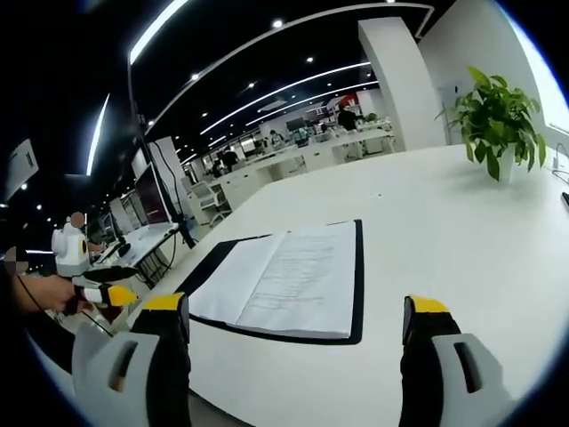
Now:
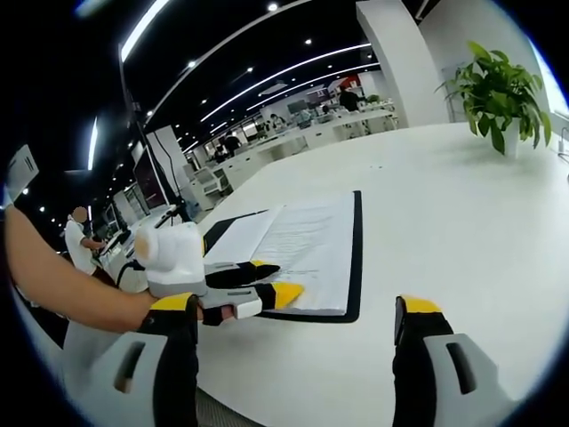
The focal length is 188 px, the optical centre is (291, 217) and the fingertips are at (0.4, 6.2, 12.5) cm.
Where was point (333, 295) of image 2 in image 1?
[338, 320]
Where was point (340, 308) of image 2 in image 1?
[344, 331]
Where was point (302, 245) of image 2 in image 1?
[307, 273]
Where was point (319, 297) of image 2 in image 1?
[324, 322]
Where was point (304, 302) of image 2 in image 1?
[310, 326]
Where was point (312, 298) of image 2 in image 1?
[318, 323]
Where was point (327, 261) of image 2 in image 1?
[331, 289]
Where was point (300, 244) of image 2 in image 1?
[305, 271]
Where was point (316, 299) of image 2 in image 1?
[321, 324]
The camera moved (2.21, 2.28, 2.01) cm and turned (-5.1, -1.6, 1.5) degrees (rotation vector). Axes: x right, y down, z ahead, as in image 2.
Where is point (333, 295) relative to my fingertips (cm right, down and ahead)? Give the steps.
In image 1: (338, 320)
Lens distortion: too large to triangulate
Estimated depth ≈ 20.7 cm
Right of the camera ≈ 5.0 cm
Down from the camera ≈ 9.3 cm
From the fingertips = (right, down, depth) − fingertips = (5.0, 9.3, 20.7) − (0.4, 6.2, 12.5) = (4.6, 3.1, 8.2) cm
Between the fingers? no
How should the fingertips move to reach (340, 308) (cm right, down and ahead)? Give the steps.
In image 1: (344, 331)
Lens distortion: too large to triangulate
Estimated depth ≈ 19.0 cm
Right of the camera ≈ 5.4 cm
Down from the camera ≈ 10.2 cm
From the fingertips = (right, down, depth) − fingertips = (5.4, 10.2, 19.0) − (0.4, 6.2, 12.5) = (5.0, 4.0, 6.5) cm
Between the fingers? no
